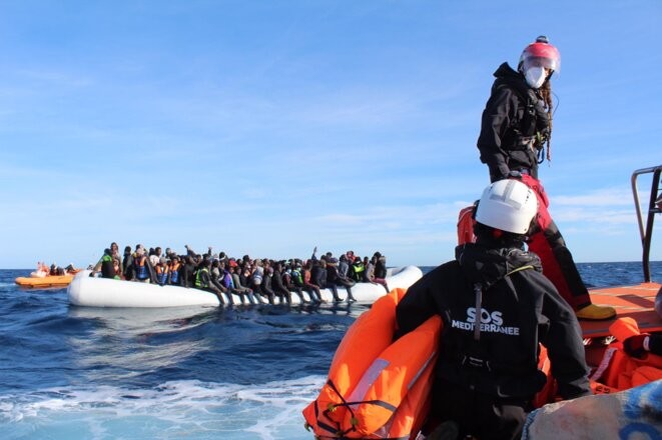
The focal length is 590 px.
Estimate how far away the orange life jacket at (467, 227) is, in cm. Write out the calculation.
Opposite edges: (466, 206), (465, 243)
True span ≈ 22.3 cm
Span in the image = √((466 − 465)² + (243 − 206)²) = 37 px
Depth = focal length × true span ÷ span in the image = 590 × 22.3 ÷ 37 = 355.6 cm
